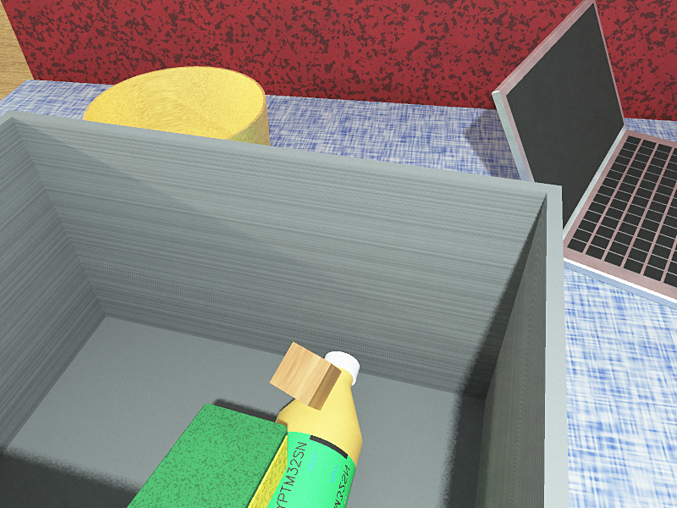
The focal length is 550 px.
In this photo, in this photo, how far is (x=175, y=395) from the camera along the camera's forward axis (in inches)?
18.61

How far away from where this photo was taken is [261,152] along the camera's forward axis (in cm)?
35.2

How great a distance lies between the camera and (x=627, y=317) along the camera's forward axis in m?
0.53

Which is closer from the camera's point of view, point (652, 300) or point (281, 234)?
point (281, 234)

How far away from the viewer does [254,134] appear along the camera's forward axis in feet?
1.95

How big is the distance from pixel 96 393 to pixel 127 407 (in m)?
0.03

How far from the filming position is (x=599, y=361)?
1.619ft

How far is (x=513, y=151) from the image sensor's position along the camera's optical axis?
0.53 metres

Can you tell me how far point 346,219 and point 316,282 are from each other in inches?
2.80

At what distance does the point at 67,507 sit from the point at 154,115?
0.48m

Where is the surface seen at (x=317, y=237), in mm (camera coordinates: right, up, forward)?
(-15, 12, 389)

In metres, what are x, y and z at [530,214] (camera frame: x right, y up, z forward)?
(0.114, 0.023, 0.328)

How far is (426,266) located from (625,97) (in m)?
0.61

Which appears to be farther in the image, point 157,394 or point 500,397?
point 157,394

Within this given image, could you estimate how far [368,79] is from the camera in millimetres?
857

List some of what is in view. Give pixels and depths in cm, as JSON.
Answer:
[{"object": "laptop", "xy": [594, 160], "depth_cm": 66.5}, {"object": "bottle", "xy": [321, 445], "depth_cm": 36.8}, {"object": "block", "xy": [305, 377], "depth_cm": 36.4}]

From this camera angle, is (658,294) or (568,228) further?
(568,228)

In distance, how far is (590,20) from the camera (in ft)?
2.20
